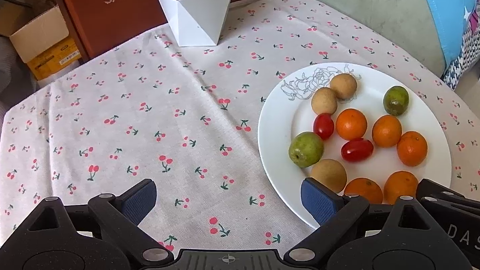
Viewing this image upside down (turned, not mirrored), which side of the orange seen at (x=412, y=147) is the green fruit seen at (x=305, y=150) on, right or left? right
Which way must the camera pan, left or right, for the orange seen at (x=412, y=147) to arrive at the middle of the frame? right
Measuring x from the photo's centre, increasing to the right, is the red cherry tomato seen at (x=356, y=150)'s horizontal error positive or negative? positive
